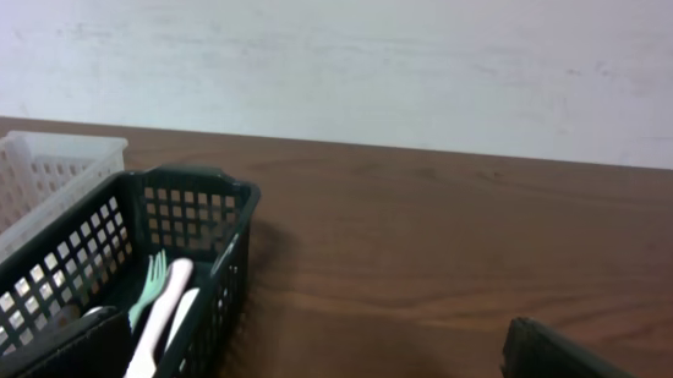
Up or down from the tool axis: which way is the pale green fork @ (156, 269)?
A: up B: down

B: down

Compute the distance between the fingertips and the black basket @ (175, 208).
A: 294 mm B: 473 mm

A: 294 mm

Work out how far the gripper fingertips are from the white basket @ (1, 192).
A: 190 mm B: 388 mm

B: 388 mm

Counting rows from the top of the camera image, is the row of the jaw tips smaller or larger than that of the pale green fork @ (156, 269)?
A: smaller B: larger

B: larger

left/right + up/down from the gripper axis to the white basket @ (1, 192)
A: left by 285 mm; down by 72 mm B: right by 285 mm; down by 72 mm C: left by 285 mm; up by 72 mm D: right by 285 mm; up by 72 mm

A: left by 285 mm; down by 72 mm

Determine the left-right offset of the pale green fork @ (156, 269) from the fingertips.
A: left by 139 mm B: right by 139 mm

A: left by 139 mm

